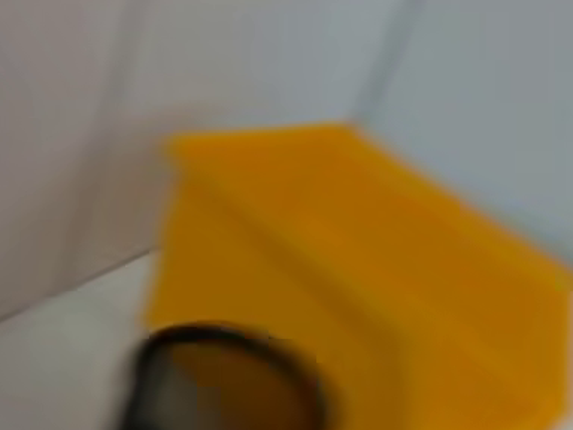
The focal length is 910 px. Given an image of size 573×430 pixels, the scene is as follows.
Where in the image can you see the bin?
(418, 342)

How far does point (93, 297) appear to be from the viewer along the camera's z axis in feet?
1.791

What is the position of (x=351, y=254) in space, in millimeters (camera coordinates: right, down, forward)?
(41, 25, 569)

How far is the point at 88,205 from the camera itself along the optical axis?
53.3 cm

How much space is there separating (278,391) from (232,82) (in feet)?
0.974

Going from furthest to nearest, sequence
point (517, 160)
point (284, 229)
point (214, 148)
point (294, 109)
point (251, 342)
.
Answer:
point (517, 160) → point (294, 109) → point (214, 148) → point (284, 229) → point (251, 342)

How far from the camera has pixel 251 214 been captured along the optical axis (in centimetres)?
44.3

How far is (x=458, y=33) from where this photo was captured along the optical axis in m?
0.812

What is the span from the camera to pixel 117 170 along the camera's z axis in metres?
0.544

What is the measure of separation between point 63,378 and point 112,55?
0.573ft

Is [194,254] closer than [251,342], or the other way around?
[251,342]

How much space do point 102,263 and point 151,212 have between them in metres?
0.051

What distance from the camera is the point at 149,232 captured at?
60.6 centimetres

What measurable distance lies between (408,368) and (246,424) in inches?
2.91

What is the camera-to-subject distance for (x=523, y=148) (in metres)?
0.815

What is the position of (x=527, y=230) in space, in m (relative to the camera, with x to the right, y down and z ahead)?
(0.217, 0.015, 0.832)

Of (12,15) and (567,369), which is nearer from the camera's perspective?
(12,15)

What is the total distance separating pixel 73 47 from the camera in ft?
1.517
